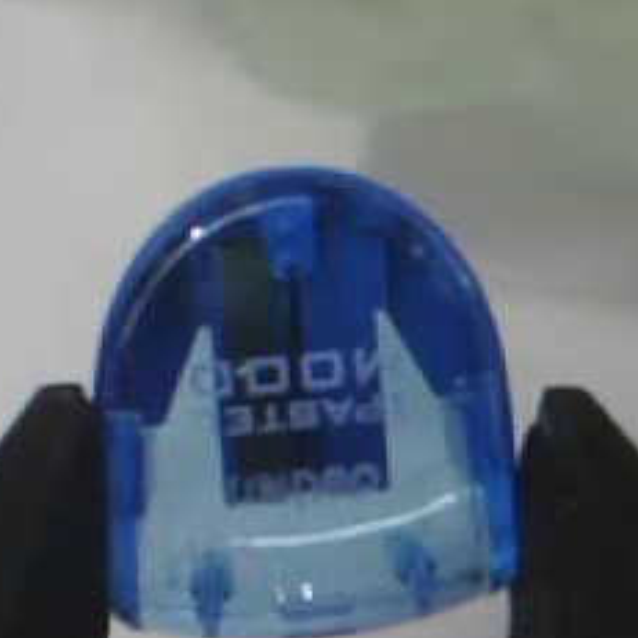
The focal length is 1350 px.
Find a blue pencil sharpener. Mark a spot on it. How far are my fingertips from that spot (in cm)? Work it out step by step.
Where the fingertips would meet: pixel (304, 425), depth ≈ 12.1 cm
Blue pencil sharpener: pixel (310, 401), depth ≈ 11.5 cm
Forward = object depth − fingertip depth = 11.5 − 12.1 = -0.6 cm
Right of the fingertips ≈ 0.1 cm
Down from the fingertips ≈ -0.3 cm
Total distance = √(forward² + right² + down²) = √((-0.6)² + 0.1² + (-0.3)²) = 0.7 cm
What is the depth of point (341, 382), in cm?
11.5
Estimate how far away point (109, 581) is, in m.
0.11
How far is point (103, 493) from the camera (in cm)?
10.7
